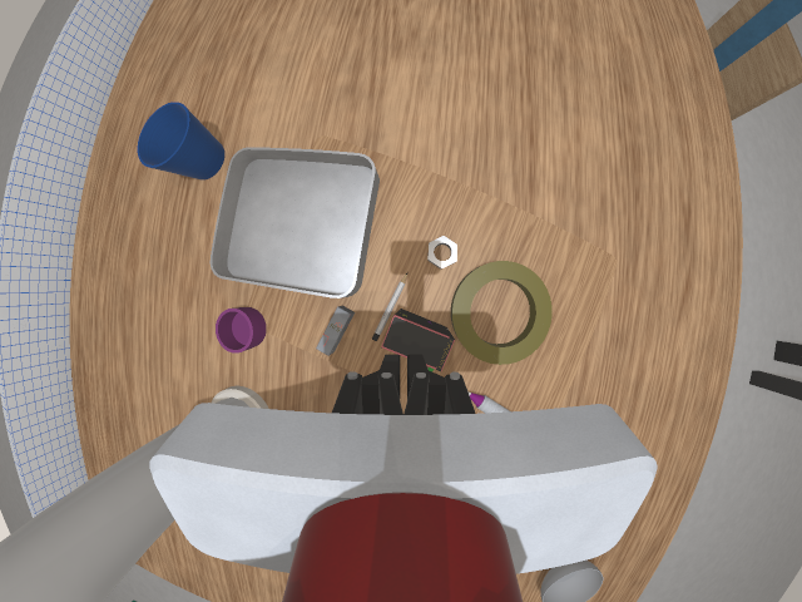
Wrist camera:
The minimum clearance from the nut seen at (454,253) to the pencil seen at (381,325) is 0.026 m.
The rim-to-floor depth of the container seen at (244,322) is 0.033 m.
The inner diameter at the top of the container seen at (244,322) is 0.045 m.
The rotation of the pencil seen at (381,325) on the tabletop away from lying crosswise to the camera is 64 degrees.
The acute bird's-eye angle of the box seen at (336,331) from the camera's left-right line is 61 degrees.
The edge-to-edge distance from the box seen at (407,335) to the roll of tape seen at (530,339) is 0.007 m.
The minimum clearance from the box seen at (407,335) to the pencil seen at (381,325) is 0.008 m.
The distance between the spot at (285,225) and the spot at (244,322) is 0.133 m.
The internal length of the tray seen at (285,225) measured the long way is 0.179 m.
